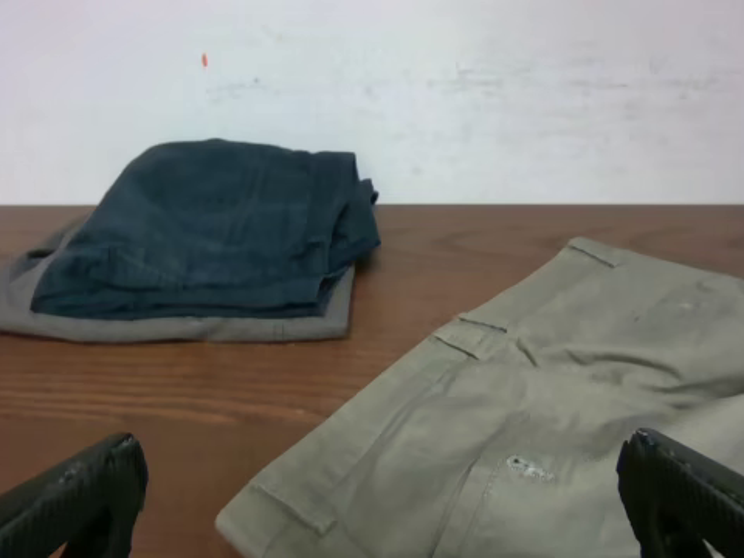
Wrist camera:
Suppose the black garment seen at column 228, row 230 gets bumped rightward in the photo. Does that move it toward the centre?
yes
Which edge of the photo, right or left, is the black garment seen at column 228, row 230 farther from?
right
